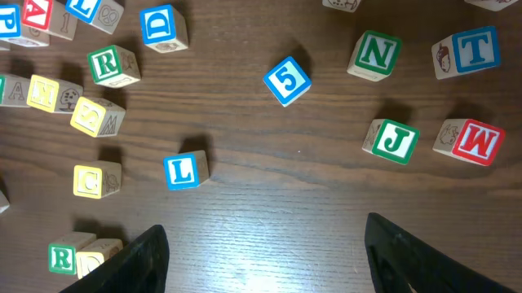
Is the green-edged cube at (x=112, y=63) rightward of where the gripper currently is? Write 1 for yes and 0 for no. 0
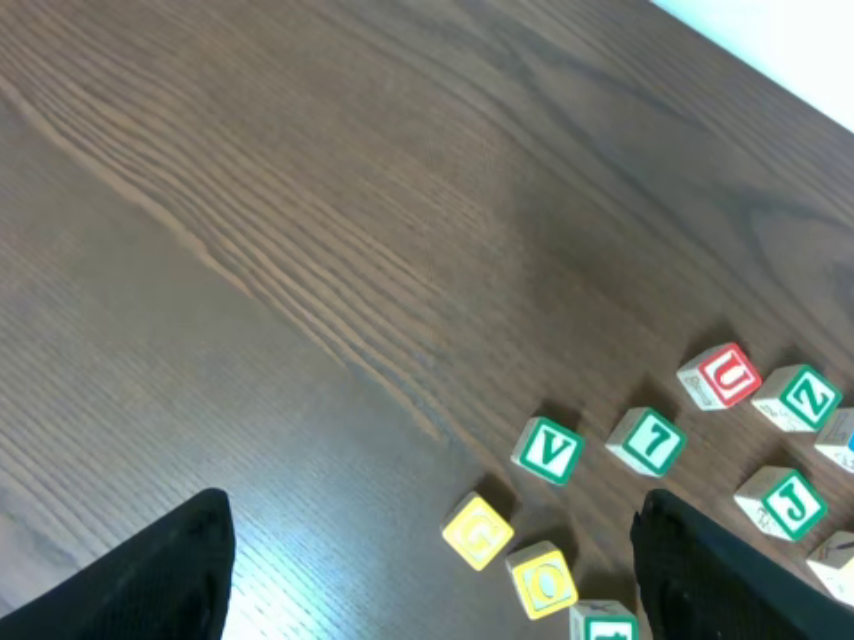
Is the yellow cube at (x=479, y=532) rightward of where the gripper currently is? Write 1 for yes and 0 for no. 1
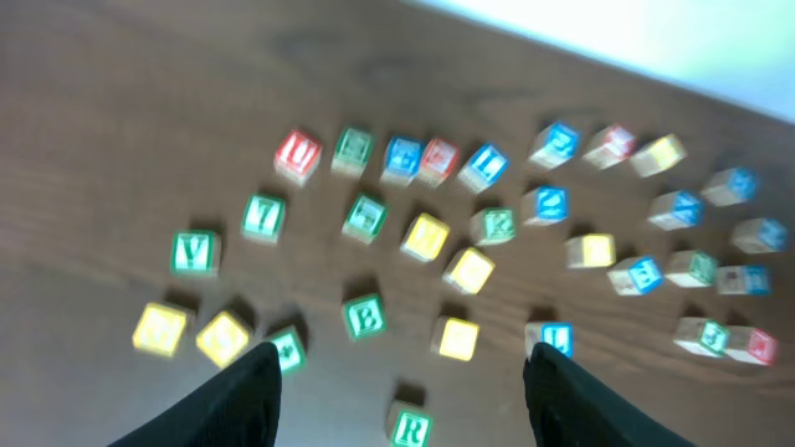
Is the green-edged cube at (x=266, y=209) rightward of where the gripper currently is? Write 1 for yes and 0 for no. 0
